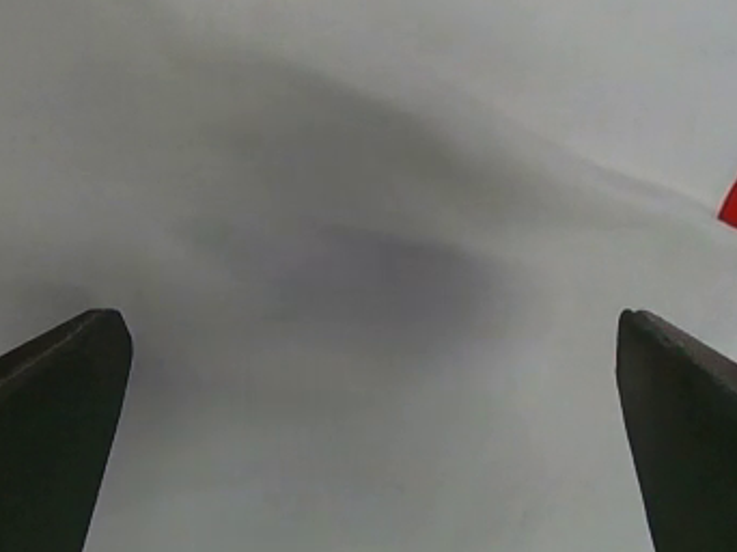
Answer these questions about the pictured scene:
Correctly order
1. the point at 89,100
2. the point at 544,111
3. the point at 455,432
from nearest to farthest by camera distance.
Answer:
the point at 89,100, the point at 544,111, the point at 455,432

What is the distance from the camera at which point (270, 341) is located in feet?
0.574

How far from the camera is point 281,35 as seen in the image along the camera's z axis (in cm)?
15.5

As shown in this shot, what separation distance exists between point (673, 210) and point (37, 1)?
0.455 feet

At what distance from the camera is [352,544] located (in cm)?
19.6

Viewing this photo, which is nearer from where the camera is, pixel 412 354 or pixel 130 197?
pixel 130 197

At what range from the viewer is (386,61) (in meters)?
0.162

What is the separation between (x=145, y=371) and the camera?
170 millimetres

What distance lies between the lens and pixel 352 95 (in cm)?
16.2

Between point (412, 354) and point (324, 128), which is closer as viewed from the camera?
point (324, 128)

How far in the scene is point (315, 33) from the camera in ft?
0.514

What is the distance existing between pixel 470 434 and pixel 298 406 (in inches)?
1.62

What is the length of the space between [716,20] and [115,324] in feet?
0.455

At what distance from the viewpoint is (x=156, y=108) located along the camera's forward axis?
154 mm

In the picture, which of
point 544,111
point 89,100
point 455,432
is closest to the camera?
point 89,100

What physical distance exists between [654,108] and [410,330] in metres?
0.072

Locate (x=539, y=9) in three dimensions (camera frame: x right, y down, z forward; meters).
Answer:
(0.035, -0.054, 0.166)

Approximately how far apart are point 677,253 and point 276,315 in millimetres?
93

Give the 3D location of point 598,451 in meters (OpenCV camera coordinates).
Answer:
(0.056, 0.042, 0.205)

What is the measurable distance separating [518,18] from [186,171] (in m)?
0.072

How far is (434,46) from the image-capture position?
16.3 cm

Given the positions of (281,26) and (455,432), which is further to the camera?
(455,432)

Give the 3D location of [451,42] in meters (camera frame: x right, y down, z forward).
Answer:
(0.017, -0.047, 0.163)
